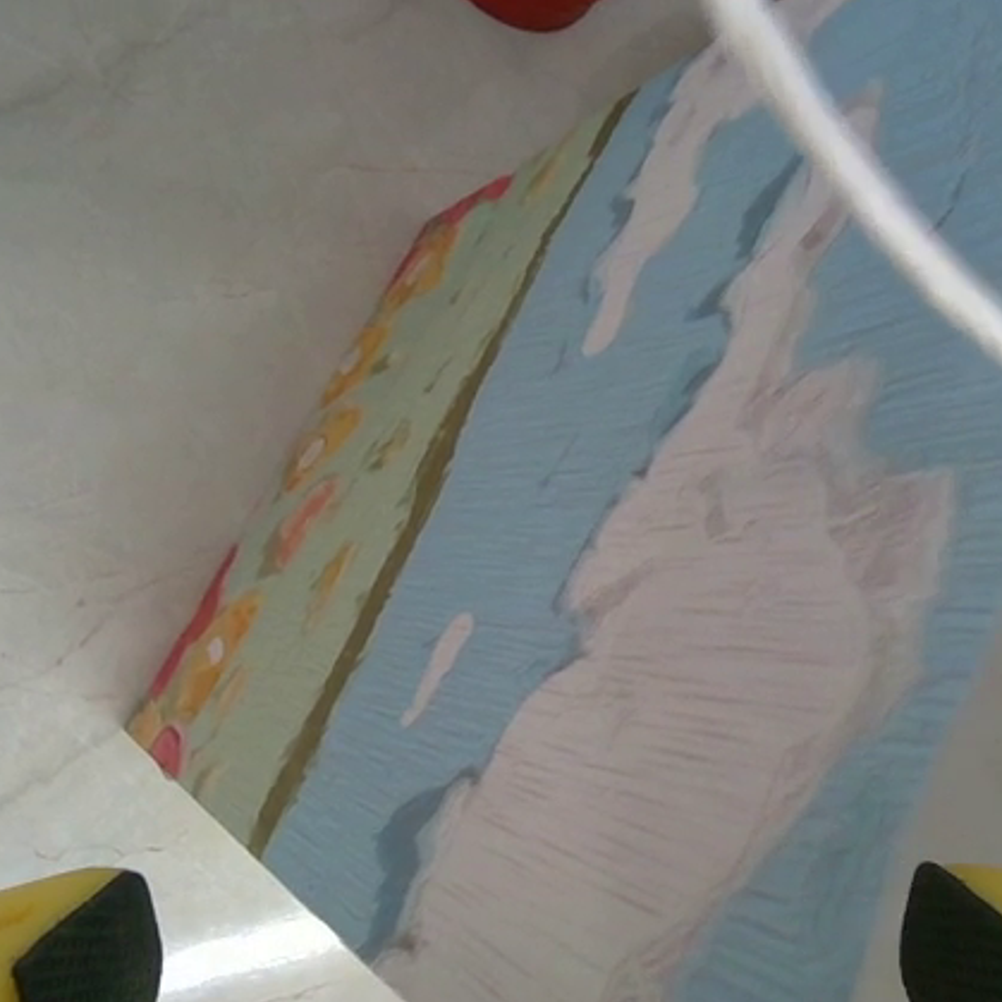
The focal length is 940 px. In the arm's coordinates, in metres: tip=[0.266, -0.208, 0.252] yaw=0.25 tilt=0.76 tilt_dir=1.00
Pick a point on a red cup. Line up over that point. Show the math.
Red cup: at (532, 17)
Spot straight below the gripper: (85, 700)
Offset right in the picture ≈ 0.153 m
Offset up in the picture ≈ 0.254 m
Picture right, in the arm's axes = (cos(yaw), sin(yaw)) = (cos(0.25), sin(0.25)) = (0.969, 0.247)
Picture up, in the arm's axes = (-sin(yaw), cos(yaw)) = (-0.247, 0.969)
Move = offset right × picture right + offset up × picture up = 0.153 × (0.969, 0.247) + 0.254 × (-0.247, 0.969) = (0.086, 0.284) m
Target = tip + move = (0.266, -0.208) + (0.086, 0.284) = (0.352, 0.076) m
Distance to move = √(0.086² + 0.284²) = 0.297 m
Lined up before the move (within 0.02 m)? 0.297 ≥ 0.02, so no
